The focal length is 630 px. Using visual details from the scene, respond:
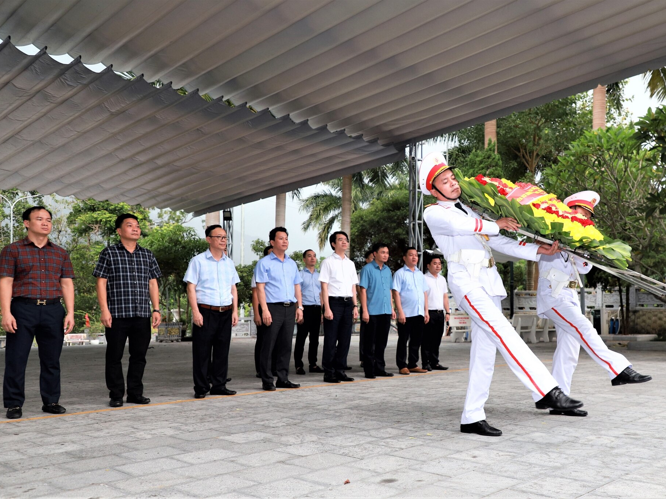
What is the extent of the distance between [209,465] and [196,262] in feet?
10.6

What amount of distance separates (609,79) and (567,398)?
20.8ft

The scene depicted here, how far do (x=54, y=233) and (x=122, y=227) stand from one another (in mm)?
28144

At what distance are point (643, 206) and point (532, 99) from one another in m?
4.06

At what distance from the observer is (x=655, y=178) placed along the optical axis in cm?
1396

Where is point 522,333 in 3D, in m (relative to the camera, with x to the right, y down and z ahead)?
(5.35, 2.38, 17.81)

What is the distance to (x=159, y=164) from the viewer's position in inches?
512

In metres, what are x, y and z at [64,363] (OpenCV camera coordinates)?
(-4.75, 2.02, 11.21)

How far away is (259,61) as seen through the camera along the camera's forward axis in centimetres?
862

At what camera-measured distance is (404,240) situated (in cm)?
3136

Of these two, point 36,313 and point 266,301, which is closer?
point 36,313

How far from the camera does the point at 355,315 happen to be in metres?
8.37

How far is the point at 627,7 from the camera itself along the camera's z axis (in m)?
7.14

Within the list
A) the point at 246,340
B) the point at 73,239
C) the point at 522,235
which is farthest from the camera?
the point at 73,239

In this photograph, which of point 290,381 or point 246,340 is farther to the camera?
point 246,340

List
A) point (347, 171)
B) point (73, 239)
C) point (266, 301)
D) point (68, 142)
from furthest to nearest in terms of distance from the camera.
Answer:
point (73, 239) → point (347, 171) → point (68, 142) → point (266, 301)

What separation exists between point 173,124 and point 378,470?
8238 millimetres

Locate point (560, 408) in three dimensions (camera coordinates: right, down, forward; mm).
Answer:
(1690, 1187, 4700)

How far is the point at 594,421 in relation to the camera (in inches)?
195

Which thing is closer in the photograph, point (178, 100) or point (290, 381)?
point (290, 381)

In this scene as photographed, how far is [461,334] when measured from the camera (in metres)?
18.9

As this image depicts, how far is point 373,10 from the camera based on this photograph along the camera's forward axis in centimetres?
724

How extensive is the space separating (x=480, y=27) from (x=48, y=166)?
9279 millimetres
